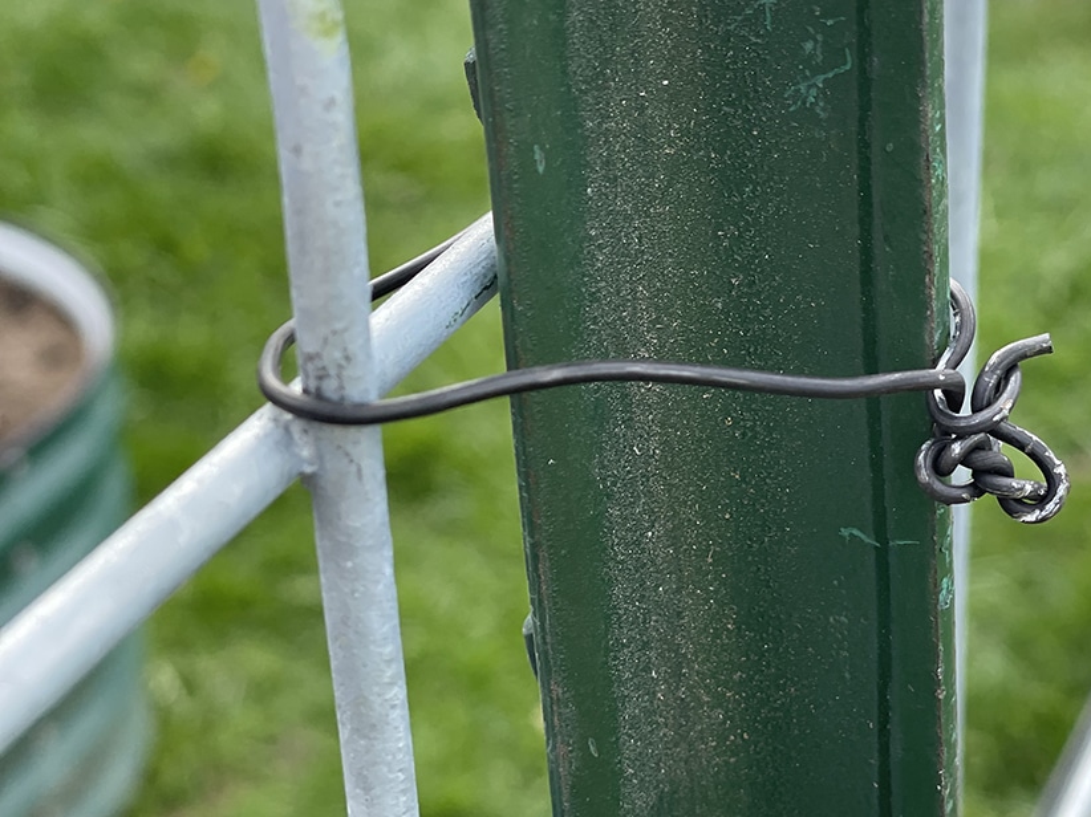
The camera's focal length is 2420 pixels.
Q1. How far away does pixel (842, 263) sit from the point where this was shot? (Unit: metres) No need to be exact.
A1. 0.19m

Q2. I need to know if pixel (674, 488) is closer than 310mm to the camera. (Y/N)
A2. Y

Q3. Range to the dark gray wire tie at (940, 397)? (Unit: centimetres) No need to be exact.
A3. 19cm

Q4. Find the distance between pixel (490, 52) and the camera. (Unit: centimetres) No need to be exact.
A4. 19cm

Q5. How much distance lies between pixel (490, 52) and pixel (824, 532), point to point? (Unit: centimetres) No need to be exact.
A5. 5cm

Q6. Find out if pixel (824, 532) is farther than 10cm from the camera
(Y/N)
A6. Y

